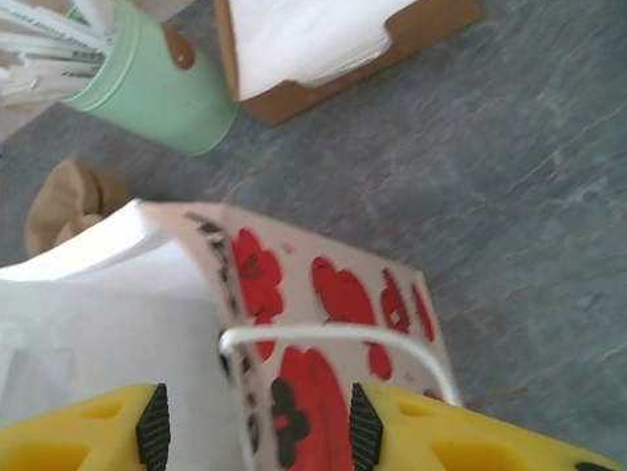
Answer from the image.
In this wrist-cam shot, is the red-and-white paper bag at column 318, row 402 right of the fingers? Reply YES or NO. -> YES.
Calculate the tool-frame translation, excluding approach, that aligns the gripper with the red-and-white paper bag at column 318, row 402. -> 2.5 cm right and 9.1 cm down.
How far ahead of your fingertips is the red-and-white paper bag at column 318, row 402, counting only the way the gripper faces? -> Around 8.8 cm.
